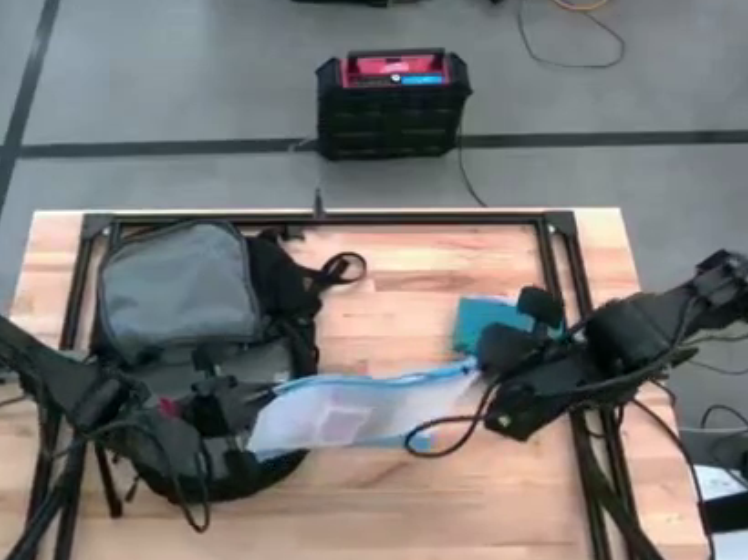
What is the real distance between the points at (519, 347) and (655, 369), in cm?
15.2
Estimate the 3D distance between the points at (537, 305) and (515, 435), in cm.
15.8
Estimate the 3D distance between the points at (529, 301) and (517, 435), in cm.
16.1
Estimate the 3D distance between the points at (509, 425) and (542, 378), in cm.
12.5
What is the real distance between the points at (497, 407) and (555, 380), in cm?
13.2
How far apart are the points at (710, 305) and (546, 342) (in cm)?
16.1
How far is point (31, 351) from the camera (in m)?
0.655
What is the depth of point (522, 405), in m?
0.585
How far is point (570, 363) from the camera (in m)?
0.584
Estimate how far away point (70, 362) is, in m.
0.658
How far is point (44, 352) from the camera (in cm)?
65.7
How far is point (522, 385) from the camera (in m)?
0.577
